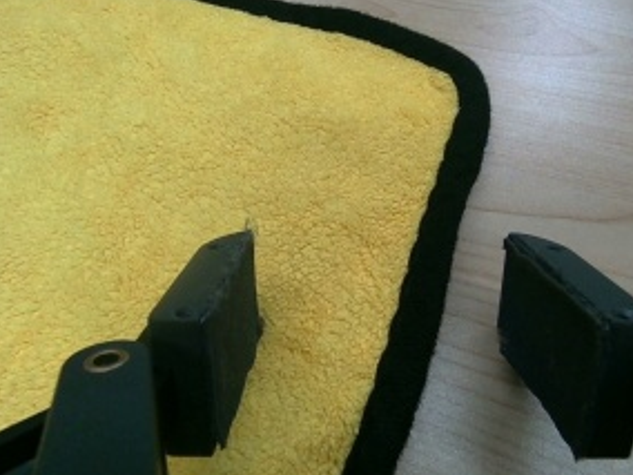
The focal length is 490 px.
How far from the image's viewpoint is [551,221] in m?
0.12

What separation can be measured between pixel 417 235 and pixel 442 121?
1.59 inches

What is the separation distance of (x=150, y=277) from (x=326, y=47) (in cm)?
9.4

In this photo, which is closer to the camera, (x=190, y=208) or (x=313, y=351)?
(x=313, y=351)

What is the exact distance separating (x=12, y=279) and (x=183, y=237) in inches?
1.66

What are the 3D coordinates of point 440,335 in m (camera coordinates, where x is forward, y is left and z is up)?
(0.108, -0.028, -0.022)

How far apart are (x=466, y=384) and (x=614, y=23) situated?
0.456ft

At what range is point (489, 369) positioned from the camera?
0.338 ft

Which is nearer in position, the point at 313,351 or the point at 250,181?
the point at 313,351

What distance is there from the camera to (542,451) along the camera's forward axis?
0.09m

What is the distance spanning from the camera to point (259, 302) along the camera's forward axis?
0.12 metres

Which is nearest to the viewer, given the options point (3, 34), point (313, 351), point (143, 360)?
point (143, 360)

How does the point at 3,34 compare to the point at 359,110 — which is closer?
the point at 359,110

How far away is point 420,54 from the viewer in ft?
0.51

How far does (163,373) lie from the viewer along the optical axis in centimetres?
6.6

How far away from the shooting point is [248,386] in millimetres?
105

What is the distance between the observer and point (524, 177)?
5.08 inches

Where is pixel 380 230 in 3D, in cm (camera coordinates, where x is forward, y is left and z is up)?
(12.3, -1.6, 0.2)

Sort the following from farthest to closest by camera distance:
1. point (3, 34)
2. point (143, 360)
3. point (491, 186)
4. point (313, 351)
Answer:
point (3, 34) > point (491, 186) > point (313, 351) > point (143, 360)

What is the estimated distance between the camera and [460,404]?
3.92 inches

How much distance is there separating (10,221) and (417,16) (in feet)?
0.47

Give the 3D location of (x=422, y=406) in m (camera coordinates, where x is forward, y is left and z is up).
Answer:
(0.100, -0.022, -0.035)
